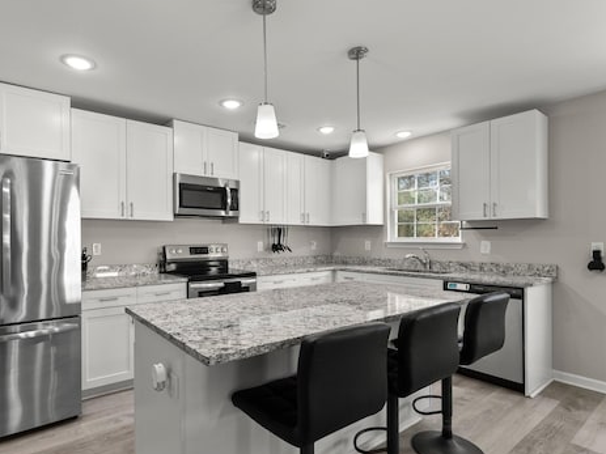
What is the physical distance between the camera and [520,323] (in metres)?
3.21

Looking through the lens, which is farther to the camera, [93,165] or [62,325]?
[93,165]

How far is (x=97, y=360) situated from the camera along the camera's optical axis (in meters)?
2.77

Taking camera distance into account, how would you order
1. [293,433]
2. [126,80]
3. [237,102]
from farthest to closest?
1. [237,102]
2. [126,80]
3. [293,433]

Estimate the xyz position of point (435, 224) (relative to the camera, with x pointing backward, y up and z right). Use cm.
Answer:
(-452, 3, 149)

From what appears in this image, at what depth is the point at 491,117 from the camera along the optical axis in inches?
153

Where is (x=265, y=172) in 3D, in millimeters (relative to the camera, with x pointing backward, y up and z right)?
(-4352, 647, -470)

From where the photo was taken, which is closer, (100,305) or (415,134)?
(100,305)

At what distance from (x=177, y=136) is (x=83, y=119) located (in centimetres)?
85

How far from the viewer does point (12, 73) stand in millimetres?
2375

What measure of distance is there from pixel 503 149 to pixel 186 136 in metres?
2.95

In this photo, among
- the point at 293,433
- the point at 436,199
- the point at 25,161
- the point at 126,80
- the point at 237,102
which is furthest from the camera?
the point at 436,199

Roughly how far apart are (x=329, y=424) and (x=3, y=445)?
2199 millimetres

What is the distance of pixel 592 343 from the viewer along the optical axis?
3.37 metres

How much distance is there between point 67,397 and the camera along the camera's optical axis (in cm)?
237

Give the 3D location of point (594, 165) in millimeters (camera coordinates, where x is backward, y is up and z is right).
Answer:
(-3379, 509, 2378)

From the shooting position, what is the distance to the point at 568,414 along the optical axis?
2879 mm

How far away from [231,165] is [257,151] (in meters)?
0.46

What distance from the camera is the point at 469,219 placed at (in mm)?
3839

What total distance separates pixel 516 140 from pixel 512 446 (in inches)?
96.5

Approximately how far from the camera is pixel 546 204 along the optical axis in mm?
3578

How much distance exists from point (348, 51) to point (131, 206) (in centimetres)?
222

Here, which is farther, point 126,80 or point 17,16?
point 126,80
